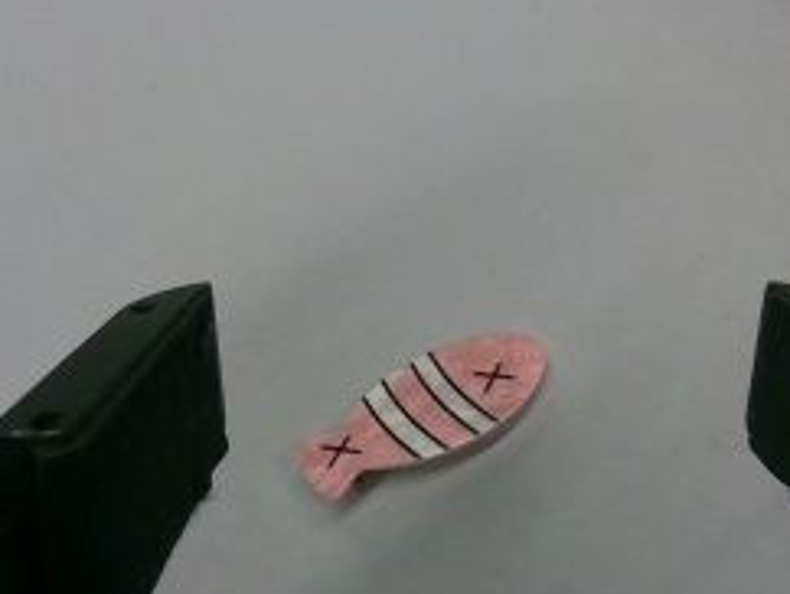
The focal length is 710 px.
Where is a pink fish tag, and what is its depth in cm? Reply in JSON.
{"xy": [458, 393], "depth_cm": 15.6}
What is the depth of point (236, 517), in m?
0.154
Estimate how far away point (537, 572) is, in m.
0.140
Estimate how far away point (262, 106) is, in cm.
21.2
